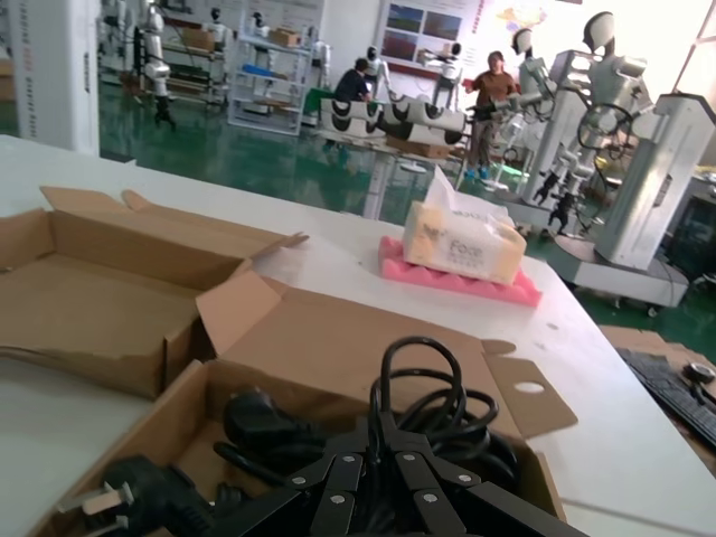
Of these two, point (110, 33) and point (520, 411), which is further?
point (110, 33)

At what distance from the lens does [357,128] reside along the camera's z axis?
2.034 meters

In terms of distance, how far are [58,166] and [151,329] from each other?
1.914ft

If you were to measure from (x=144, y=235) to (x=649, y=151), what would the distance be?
266.1cm

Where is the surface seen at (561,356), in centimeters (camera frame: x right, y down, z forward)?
(24.5, 10.4, 53.1)

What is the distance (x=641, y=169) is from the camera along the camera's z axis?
2369mm

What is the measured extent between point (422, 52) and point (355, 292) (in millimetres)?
5896

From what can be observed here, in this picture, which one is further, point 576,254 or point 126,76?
point 126,76

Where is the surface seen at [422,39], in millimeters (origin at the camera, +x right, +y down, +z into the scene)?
(802, -2979, 5617)

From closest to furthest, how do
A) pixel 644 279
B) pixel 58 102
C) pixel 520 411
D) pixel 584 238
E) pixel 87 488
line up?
pixel 87 488 → pixel 520 411 → pixel 58 102 → pixel 644 279 → pixel 584 238

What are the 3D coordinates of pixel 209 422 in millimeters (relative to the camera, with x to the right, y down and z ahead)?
(-113, 114, 328)

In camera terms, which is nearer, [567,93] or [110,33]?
[567,93]

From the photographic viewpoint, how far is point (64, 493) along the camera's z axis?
25.8 cm

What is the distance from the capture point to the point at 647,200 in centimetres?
238.3

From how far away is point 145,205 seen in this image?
68.7 centimetres

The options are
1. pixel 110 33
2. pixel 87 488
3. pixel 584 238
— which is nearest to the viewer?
pixel 87 488

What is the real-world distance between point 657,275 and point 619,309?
0.909 ft

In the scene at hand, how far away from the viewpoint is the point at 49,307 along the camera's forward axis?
1.295ft

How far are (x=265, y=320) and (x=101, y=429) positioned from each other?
0.524 feet

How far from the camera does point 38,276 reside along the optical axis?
17.36 inches

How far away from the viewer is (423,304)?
581 millimetres

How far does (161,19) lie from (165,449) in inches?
108.49

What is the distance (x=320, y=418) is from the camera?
32.5 cm
